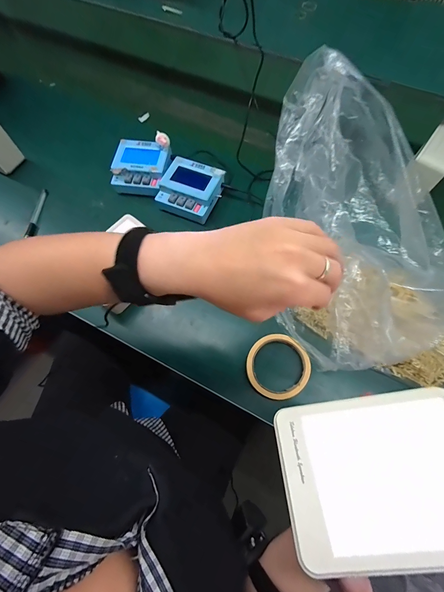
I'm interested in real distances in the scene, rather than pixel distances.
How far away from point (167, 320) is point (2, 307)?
0.798 feet

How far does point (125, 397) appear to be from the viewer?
648mm

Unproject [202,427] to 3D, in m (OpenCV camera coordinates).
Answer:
(-0.046, 0.309, 0.645)

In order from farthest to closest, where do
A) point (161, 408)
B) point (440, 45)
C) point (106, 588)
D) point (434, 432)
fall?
point (440, 45)
point (161, 408)
point (434, 432)
point (106, 588)

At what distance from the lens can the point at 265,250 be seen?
190 mm

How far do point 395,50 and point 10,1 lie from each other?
141.5 centimetres

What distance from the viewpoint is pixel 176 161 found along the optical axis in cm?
52.2

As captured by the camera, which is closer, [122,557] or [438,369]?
[122,557]

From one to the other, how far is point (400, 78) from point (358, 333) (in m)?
0.919

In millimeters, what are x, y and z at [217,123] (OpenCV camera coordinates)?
(-11, -436, 692)

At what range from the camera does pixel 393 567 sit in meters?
0.167

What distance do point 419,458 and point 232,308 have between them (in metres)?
0.172

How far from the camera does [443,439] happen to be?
0.647ft

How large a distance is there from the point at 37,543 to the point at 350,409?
0.708 feet

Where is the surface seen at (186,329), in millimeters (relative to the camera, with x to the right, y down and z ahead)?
(-59, 56, 451)

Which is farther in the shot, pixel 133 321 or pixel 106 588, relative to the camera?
pixel 133 321

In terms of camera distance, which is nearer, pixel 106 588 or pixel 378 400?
pixel 106 588

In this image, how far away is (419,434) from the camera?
0.666 feet

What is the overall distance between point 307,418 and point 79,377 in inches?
22.54

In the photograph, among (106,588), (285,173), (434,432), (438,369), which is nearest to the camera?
(106,588)

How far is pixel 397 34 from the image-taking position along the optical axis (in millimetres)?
780

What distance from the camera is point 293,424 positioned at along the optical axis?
225mm

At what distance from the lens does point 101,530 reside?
151 millimetres
